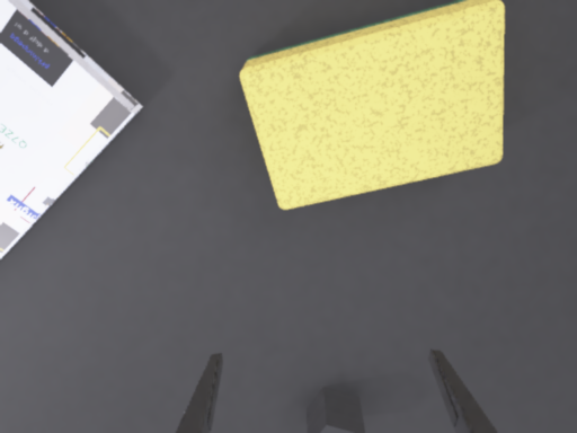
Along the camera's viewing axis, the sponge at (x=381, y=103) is 15.7 cm out.
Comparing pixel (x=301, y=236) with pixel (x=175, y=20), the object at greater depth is pixel (x=301, y=236).
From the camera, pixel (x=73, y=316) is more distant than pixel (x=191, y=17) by 8.6 cm.
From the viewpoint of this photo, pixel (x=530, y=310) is 24.7 cm away.
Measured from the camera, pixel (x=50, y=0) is 16.3 cm away.
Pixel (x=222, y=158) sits 19.8 cm from the camera.
